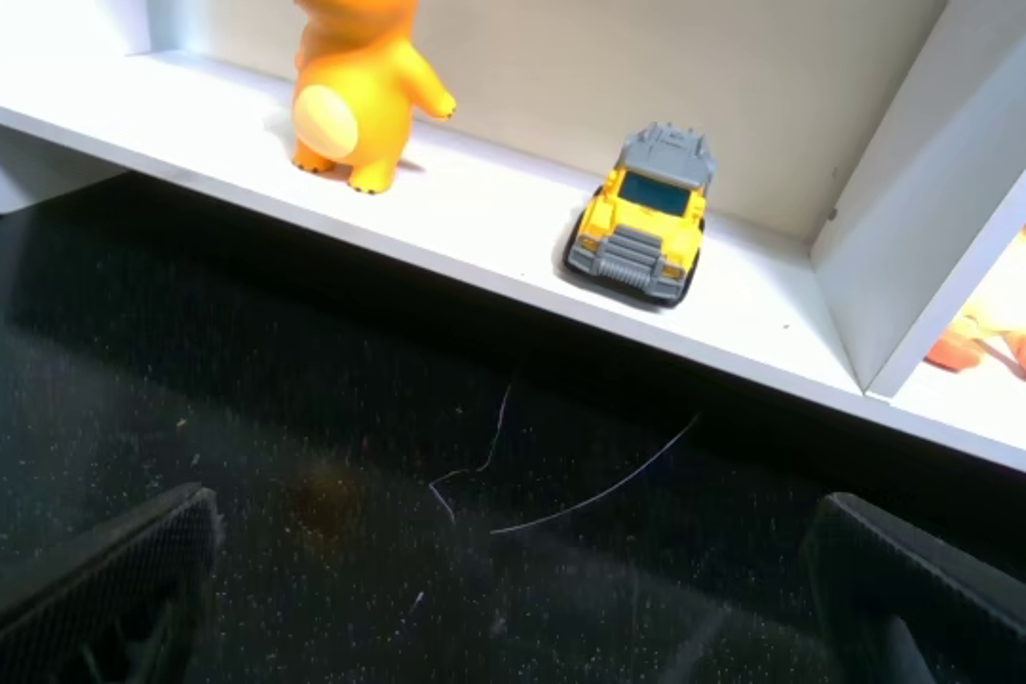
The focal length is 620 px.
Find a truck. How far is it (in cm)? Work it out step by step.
Position in the image: (645, 209)
Edges: (598, 187), (703, 228)
Apparent size = sqrt((703 - 598)**2 + (228 - 187)**2) = 113 px
Real size ~ 5.4 cm
Depth = focal length * real size / apparent size = 620 * 5.4 / 113 = 29.6 cm
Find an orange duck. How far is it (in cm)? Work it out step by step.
Position in the image: (350, 95)
Edges: (293, 96), (451, 96)
Apparent size = 451 - 293 = 158 px
Real size ~ 8.4 cm
Depth = focal length * real size / apparent size = 620 * 8.4 / 158 = 33.0 cm
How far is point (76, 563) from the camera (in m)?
0.072
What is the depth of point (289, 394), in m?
0.340
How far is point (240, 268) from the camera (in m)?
0.429
